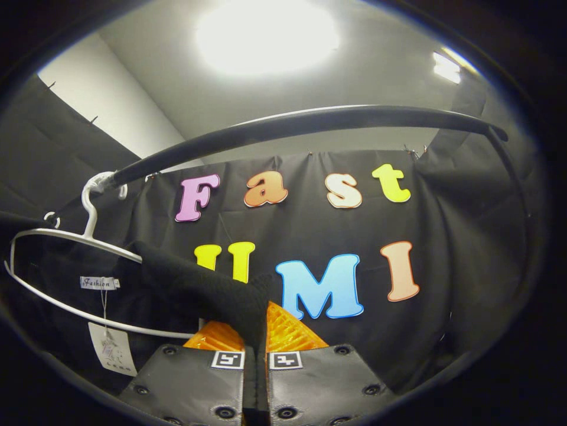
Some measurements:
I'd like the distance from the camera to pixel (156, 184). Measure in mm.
1067

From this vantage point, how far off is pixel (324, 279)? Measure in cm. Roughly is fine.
69

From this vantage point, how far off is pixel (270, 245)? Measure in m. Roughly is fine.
0.78

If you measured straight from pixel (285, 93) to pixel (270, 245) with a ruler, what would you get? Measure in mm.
2030

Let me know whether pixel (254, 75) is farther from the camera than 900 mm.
yes

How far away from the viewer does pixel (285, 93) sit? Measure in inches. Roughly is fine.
72

